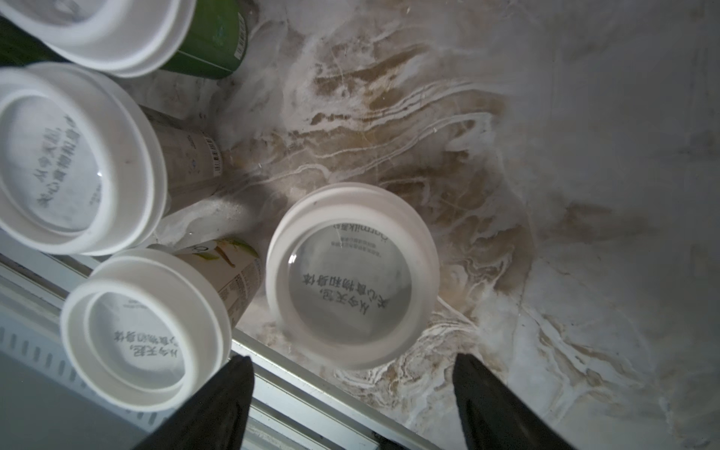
**From fingertips to the small white plastic yogurt cup at <353, 278>, what's the distance?**
Roughly 0.031 m

